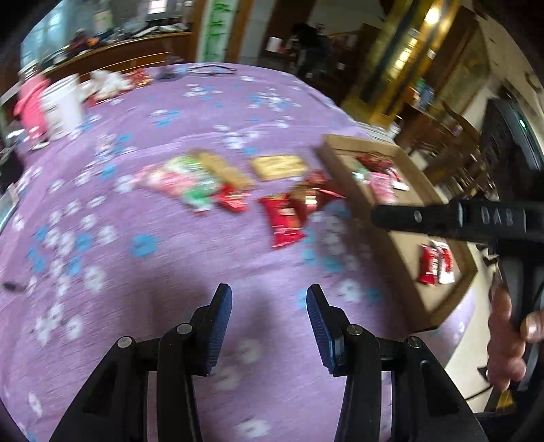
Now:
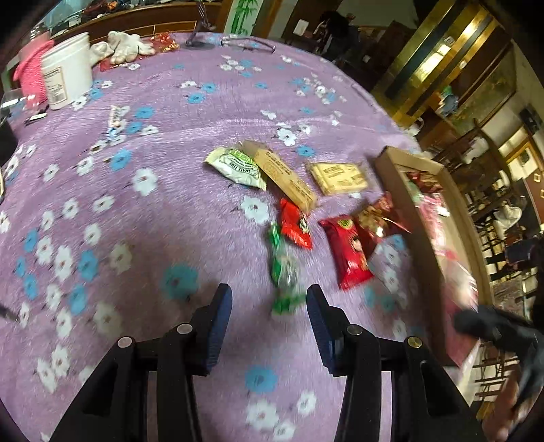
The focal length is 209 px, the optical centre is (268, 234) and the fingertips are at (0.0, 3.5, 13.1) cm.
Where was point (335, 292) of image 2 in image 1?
[271, 252]
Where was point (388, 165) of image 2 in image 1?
[327, 150]
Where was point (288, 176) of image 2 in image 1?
[227, 169]
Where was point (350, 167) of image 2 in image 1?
[289, 157]
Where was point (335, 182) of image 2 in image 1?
[273, 169]
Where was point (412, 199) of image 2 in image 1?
[354, 174]
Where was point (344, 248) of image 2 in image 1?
[274, 215]
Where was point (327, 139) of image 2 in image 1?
[272, 139]
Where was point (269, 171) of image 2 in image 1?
[212, 168]
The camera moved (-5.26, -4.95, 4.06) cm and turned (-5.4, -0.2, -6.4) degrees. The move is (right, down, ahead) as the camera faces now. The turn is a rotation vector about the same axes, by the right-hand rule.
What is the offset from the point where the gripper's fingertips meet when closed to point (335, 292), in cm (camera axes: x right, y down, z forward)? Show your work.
In image 1: (271, 252)
Lens distortion: too large to triangulate
Depth ≈ 16.2 cm
Right of the camera ≈ 5.5 cm
Down from the camera ≈ 4.8 cm
Offset = (right, down, depth) − fingertips = (5.5, 4.8, 16.2) − (0.0, 3.5, 13.1) = (5.5, 1.3, 3.1) cm
If I closed now, would that point be between the fingertips? no
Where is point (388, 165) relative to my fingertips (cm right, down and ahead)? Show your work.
In image 1: (327, 150)
Lens distortion: too large to triangulate
Depth ≈ 23.1 cm
Right of the camera ≈ 15.7 cm
Down from the camera ≈ -9.0 cm
Offset = (right, down, depth) − fingertips = (15.7, -9.0, 23.1) − (0.0, 3.5, 13.1) = (15.7, -12.5, 10.0) cm
If I closed now, would that point be between the fingertips? no
